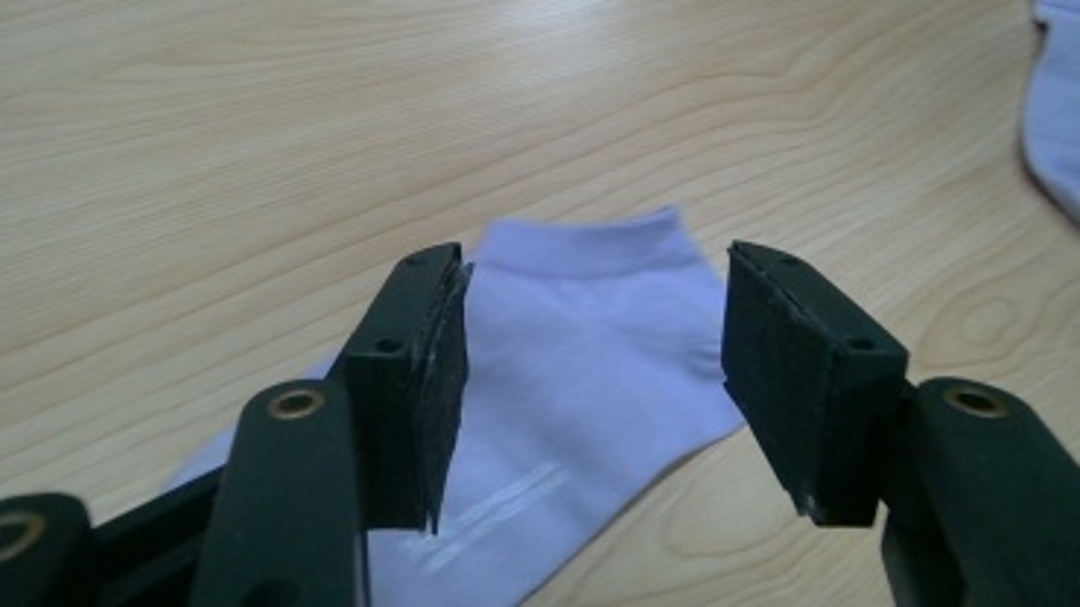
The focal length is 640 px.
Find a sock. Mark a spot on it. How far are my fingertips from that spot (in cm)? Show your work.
Where the fingertips would meet: at (585, 299), depth ≈ 11.4 cm
Sock: at (596, 401), depth ≈ 17.1 cm
Forward = object depth − fingertip depth = 17.1 − 11.4 = 5.7 cm
Right of the fingertips ≈ 0.8 cm
Down from the fingertips ≈ 3.1 cm
Straight-line distance = √(forward² + right² + down²) = √(5.7² + 0.8² + 3.1²) = 6.5 cm
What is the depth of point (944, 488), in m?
0.06
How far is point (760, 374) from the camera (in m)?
0.09
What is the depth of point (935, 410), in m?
0.06
